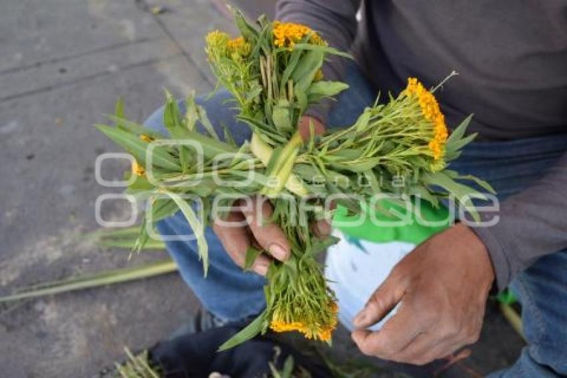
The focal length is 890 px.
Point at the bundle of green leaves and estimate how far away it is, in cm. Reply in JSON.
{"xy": [289, 161], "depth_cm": 73.3}
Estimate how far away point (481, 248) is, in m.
0.84
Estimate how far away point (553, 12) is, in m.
0.86
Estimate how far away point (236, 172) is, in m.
0.76
